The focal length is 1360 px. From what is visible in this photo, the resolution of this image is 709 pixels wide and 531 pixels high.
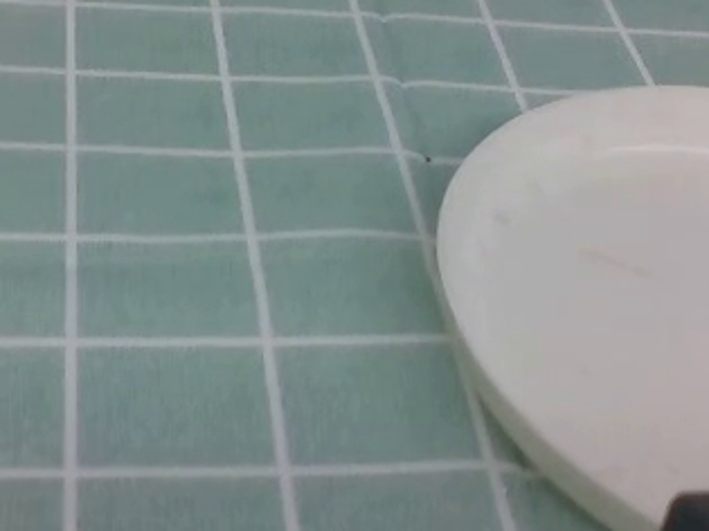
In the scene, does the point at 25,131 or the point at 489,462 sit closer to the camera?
the point at 489,462

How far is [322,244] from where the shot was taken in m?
0.388

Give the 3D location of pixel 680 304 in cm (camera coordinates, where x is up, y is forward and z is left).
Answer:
(-1.1, 39.3, -9.1)

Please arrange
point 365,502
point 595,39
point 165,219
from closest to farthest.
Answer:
1. point 365,502
2. point 165,219
3. point 595,39

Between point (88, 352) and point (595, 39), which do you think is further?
point (595, 39)

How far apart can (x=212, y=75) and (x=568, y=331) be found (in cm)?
14.9

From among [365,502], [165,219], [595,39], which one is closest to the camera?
[365,502]

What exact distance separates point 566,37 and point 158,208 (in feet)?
0.612

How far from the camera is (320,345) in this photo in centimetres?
35.5

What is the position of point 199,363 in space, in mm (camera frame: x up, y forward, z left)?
(-25, 343, 39)

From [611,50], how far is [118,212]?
20.6cm

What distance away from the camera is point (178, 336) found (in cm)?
34.9

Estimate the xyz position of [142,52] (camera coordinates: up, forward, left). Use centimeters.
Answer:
(7.1, 45.0, 7.0)

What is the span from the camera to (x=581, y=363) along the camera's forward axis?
0.368 metres

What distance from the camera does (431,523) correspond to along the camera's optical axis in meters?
0.315

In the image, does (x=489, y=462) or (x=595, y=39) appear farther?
(x=595, y=39)

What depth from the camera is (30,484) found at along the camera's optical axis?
1.003 feet

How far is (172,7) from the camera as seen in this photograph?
1.557 feet

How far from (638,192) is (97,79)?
0.571 ft

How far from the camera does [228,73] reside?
449 mm

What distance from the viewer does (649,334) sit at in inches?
15.00

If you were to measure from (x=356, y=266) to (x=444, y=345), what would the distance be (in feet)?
0.120

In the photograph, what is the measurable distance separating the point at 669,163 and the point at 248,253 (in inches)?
5.83
